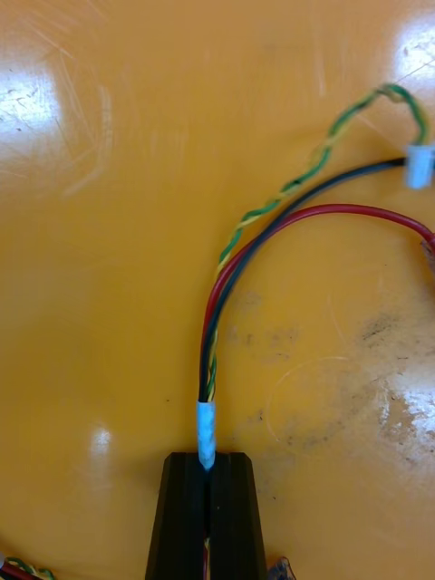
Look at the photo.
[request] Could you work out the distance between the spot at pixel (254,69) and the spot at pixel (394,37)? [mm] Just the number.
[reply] 27
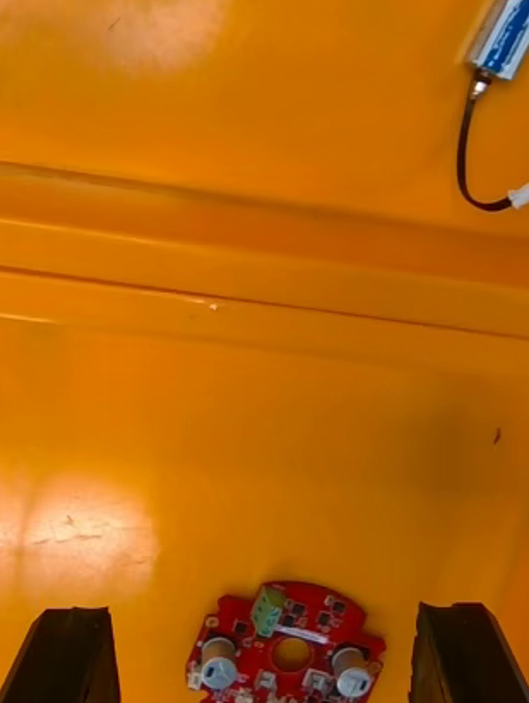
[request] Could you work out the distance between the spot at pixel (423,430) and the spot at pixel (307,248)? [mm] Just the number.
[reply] 119
